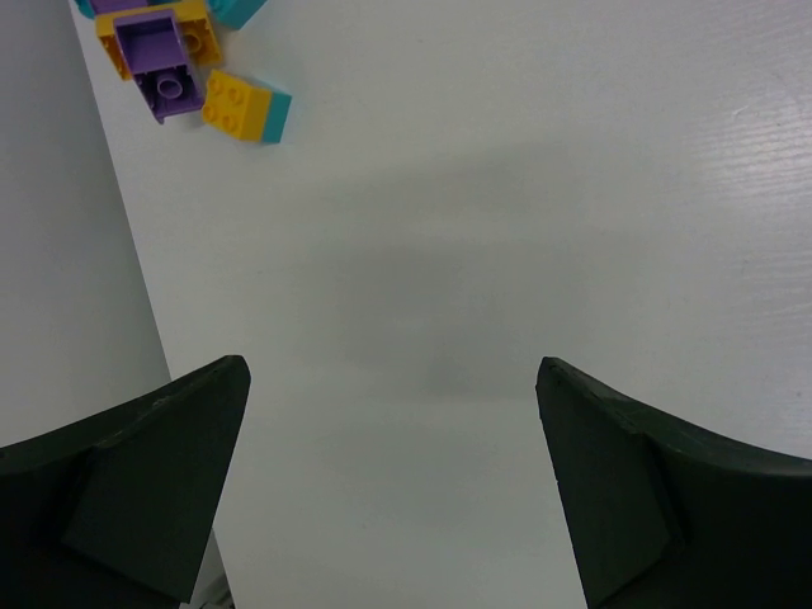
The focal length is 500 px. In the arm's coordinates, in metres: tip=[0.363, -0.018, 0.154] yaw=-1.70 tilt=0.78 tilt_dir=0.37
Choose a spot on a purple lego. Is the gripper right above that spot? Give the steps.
Purple lego: pixel (150, 41)
Spot straight below the gripper: (513, 286)
Error right in the picture ≈ -0.188 m
Error up in the picture ≈ 0.135 m
Picture right, in the arm's axes = (cos(yaw), sin(yaw)) = (cos(-1.70), sin(-1.70)) = (-0.129, -0.992)
Picture up, in the arm's axes = (-sin(yaw), cos(yaw)) = (0.992, -0.129)
Move = error right * picture right + error up * picture up = -0.188 * (-0.129, -0.992) + 0.135 * (0.992, -0.129) = (0.158, 0.169) m
Target = tip + move = (0.363, -0.018) + (0.158, 0.169) = (0.521, 0.151) m
Length of the move = sqrt(0.158^2 + 0.169^2) = 0.231 m
Lined up (within 0.02 m)? 0.231 >= 0.02, so no
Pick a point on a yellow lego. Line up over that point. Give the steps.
Yellow lego: pixel (237, 107)
Spot straight below the gripper: (513, 286)
Error right in the picture ≈ -0.154 m
Error up in the picture ≈ 0.102 m
Picture right, in the arm's axes = (cos(yaw), sin(yaw)) = (cos(-1.70), sin(-1.70)) = (-0.129, -0.992)
Picture up, in the arm's axes = (-sin(yaw), cos(yaw)) = (0.992, -0.129)
Move = error right * picture right + error up * picture up = -0.154 * (-0.129, -0.992) + 0.102 * (0.992, -0.129) = (0.121, 0.140) m
Target = tip + move = (0.363, -0.018) + (0.121, 0.140) = (0.484, 0.122) m
Length of the move = sqrt(0.121^2 + 0.140^2) = 0.185 m
Lined up to begin with (within 0.02 m)? 0.185 >= 0.02, so no
